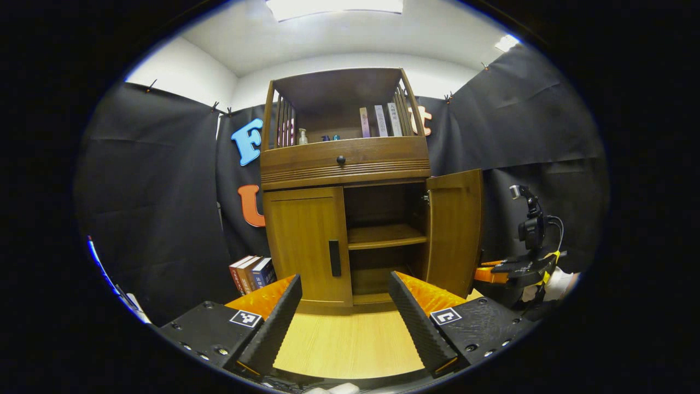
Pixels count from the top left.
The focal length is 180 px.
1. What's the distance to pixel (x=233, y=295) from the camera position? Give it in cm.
87.1 cm.
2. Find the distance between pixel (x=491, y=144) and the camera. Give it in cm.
73.3 cm.
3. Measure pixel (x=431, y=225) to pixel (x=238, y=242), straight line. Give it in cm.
120.2 cm.
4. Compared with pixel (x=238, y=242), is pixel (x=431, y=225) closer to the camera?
Yes.
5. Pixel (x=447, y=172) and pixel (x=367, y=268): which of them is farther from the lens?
Pixel (x=447, y=172).
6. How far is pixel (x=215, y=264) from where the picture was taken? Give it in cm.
82.5 cm.
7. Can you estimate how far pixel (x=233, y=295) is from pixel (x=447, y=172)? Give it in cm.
184.1 cm.
